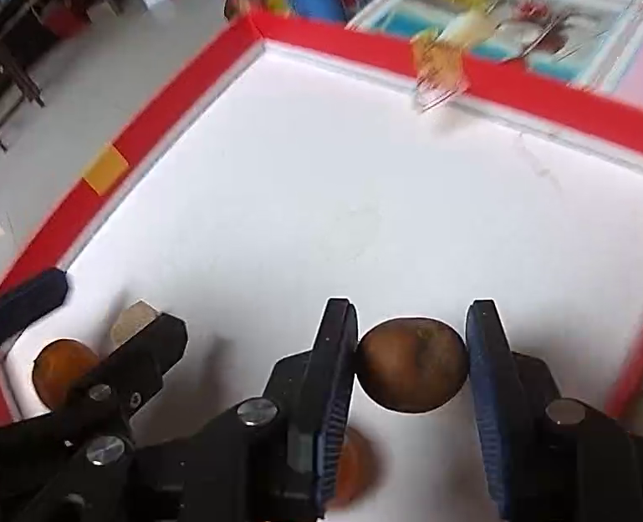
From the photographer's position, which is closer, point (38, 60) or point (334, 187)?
point (334, 187)

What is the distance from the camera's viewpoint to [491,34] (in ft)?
0.793

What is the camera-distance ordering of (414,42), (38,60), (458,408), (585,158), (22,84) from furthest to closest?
1. (38,60)
2. (22,84)
3. (414,42)
4. (585,158)
5. (458,408)

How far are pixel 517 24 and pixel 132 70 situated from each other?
2.509 metres

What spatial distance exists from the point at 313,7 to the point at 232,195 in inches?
58.94

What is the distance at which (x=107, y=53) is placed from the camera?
2.691 m

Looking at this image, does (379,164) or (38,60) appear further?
(38,60)

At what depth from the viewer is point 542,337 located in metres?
0.151

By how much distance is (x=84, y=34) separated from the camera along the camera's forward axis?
10.440ft

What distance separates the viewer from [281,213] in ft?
0.733

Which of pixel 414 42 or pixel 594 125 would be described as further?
pixel 414 42

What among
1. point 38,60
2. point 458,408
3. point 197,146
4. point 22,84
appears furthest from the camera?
point 38,60

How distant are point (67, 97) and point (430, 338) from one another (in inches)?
119.99

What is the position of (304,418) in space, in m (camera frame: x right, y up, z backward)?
(-0.003, -0.027, -0.086)

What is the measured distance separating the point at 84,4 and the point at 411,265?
4108 millimetres

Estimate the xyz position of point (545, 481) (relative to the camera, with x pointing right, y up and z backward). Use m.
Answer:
(0.032, -0.035, -0.069)

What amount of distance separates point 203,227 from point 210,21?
2365 millimetres

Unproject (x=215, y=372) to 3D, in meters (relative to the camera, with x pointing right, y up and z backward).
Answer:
(-0.042, -0.044, -0.195)

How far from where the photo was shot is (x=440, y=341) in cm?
11.5

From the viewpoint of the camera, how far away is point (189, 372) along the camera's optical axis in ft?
0.657

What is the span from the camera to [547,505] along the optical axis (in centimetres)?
6.7

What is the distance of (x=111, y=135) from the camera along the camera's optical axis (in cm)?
205.1

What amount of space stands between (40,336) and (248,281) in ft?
0.452
